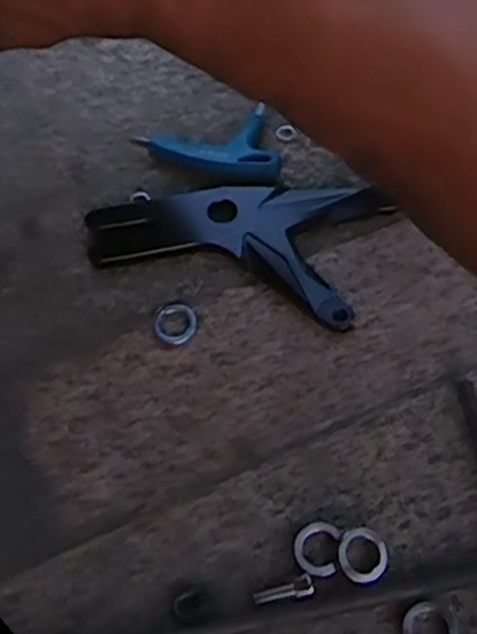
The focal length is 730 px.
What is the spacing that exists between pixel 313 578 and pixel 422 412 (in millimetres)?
99

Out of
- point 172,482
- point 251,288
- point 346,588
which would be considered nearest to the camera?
point 346,588

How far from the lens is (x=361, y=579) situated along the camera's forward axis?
0.320 metres

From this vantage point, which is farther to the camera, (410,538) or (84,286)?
(84,286)

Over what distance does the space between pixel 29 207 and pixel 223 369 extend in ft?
0.529

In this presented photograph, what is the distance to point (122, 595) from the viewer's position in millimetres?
335

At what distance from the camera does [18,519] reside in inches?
14.11

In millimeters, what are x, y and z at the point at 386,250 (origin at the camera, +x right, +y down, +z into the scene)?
(85, -38, 413)

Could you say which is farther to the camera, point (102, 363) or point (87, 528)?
point (102, 363)

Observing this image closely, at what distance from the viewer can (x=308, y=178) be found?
44.3cm

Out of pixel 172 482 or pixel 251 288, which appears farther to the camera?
pixel 251 288

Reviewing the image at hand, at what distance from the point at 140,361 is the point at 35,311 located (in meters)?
0.068

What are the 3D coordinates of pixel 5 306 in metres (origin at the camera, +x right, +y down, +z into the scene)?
(-0.128, -0.006, 0.416)

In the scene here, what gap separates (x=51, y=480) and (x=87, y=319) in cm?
8.8

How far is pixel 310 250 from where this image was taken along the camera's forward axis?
1.358 ft

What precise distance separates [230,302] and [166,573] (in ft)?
0.477

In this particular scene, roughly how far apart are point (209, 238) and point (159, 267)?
33mm

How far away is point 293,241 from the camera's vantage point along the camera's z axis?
41.5cm

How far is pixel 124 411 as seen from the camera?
38.1 centimetres

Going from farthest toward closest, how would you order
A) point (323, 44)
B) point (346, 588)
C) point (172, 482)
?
1. point (172, 482)
2. point (346, 588)
3. point (323, 44)

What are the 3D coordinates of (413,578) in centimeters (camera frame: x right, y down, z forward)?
(7.9, 11.8, 32.6)

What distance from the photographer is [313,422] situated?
367 millimetres

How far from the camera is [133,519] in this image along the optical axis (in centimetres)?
35.2
